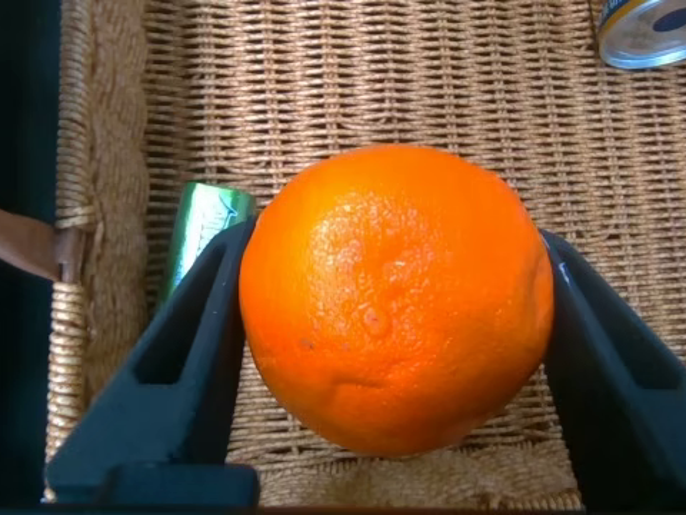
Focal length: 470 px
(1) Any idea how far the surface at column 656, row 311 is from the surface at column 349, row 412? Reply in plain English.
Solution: The real-world distance between the surface at column 656, row 311 and the surface at column 349, row 412 is approximately 21.2 cm.
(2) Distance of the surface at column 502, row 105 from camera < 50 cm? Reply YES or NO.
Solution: YES
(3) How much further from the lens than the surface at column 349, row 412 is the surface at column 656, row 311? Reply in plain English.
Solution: Taking the surface at column 349, row 412 as the reference, the surface at column 656, row 311 is farther away by 14.3 cm.
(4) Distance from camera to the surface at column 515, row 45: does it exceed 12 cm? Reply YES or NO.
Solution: YES
